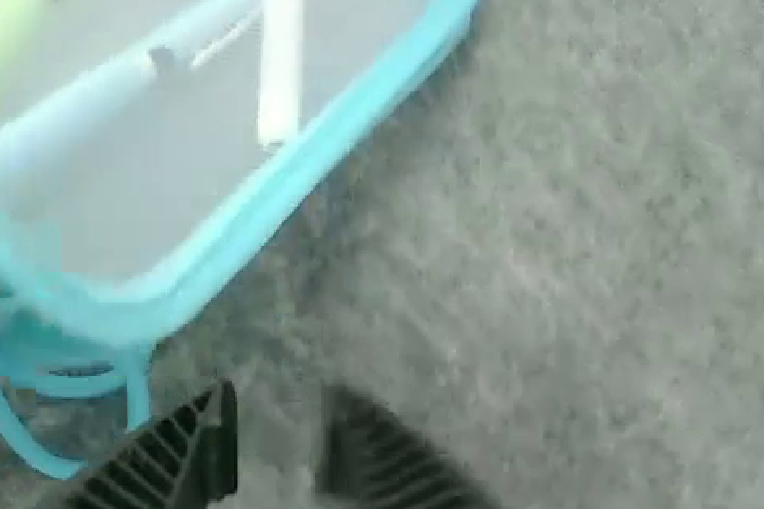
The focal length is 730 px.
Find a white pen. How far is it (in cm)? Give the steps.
Position in the image: (283, 29)
Opposite edges: (262, 13), (303, 15)
Size in pixels = sqrt((303 - 262)^2 + (15 - 13)^2) = 41 px
Actual size: about 1.4 cm
Distance from the camera = focal length * actual size / size in pixels = 730 * 1.4 / 41 = 24.9 cm
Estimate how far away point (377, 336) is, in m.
0.22
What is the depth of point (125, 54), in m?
0.23
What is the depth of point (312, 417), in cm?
21.5
